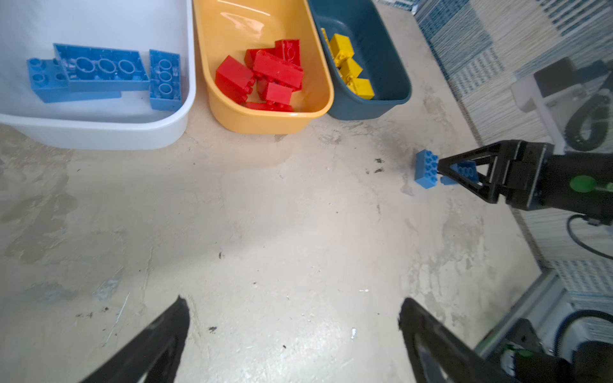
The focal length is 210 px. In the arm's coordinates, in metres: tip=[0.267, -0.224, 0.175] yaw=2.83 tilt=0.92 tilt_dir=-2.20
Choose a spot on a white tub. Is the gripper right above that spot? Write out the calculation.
White tub: at (99, 132)
Spot straight below the gripper: (235, 292)
Error right in the image ≈ -0.131 m
Error up in the image ≈ 0.117 m
Image right, in the arm's axes = (cos(yaw), sin(yaw)) = (cos(2.83), sin(2.83)) = (-0.952, 0.307)
Image up, in the arm's axes = (-sin(yaw), cos(yaw)) = (-0.307, -0.952)
Move = error right × image right + error up × image up = -0.131 × (-0.952, 0.307) + 0.117 × (-0.307, -0.952) = (0.089, -0.152) m
Target = tip + move = (0.267, -0.224) + (0.089, -0.152) = (0.356, -0.376) m
Distance to move = √(0.089² + (-0.152)²) = 0.176 m
Lined up (within 0.02 m)? 0.176 ≥ 0.02, so no
